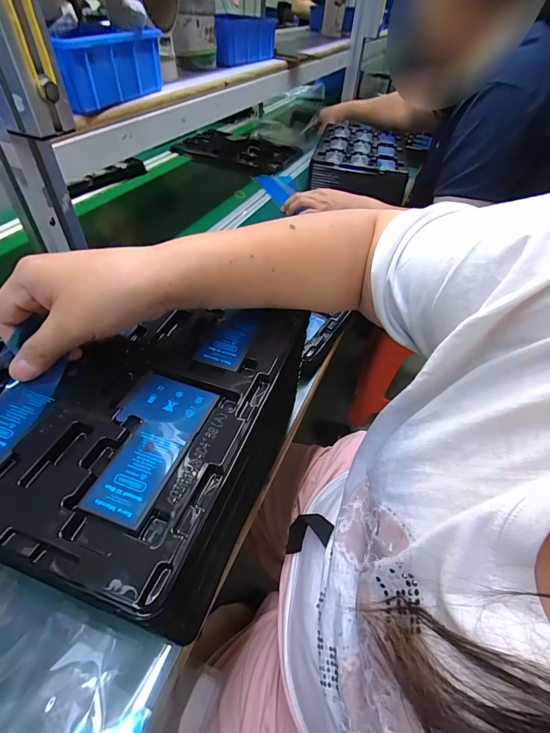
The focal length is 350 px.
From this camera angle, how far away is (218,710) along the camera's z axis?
39.8cm

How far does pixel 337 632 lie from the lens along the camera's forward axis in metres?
0.278

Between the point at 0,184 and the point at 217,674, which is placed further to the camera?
the point at 217,674

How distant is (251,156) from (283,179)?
18.0cm

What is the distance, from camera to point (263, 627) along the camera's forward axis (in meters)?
0.454

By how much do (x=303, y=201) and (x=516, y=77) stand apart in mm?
397

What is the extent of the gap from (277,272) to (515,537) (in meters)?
0.219

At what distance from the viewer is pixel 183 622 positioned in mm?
278

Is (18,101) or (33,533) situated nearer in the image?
(33,533)

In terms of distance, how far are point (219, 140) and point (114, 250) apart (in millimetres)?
1110

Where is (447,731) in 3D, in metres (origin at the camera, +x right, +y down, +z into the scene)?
(0.073, 0.154, 0.140)

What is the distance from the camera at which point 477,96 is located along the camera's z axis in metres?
0.610

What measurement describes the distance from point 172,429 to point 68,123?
11.61 inches

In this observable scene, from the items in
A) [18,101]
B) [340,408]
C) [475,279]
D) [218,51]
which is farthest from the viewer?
[340,408]

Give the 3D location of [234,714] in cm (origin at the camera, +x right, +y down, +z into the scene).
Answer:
(-4.6, 39.6, 38.1)

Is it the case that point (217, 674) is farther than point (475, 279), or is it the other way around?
point (217, 674)

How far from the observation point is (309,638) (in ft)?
1.037

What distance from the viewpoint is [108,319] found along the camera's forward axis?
0.224 meters

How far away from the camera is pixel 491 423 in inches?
7.47

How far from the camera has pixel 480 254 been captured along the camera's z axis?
208 mm

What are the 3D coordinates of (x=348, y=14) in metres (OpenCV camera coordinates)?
(0.302, -1.429, 1.507)

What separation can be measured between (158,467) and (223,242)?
0.157 m

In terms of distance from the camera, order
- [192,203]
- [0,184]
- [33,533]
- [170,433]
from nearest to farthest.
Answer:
[33,533] → [170,433] → [0,184] → [192,203]
